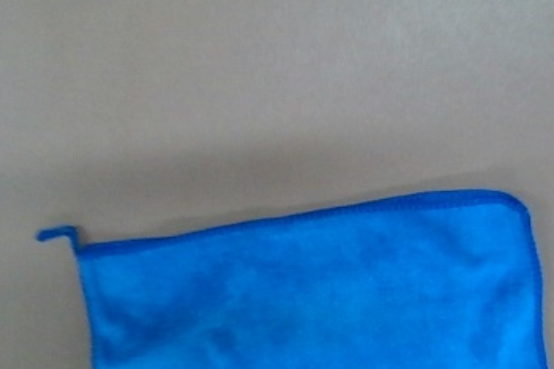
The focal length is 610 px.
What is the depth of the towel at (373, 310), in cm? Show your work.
Actual size: about 29.7 cm
Edges: (90, 337), (543, 294)
Apparent size = sqrt((543 - 90)^2 + (337 - 294)^2) = 455 px
Distance = focal length * actual size / apparent size = 610 * 29.7 / 455 = 39.8 cm
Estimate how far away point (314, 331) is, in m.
0.406
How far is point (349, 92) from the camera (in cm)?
36.4
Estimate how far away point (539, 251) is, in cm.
39.1
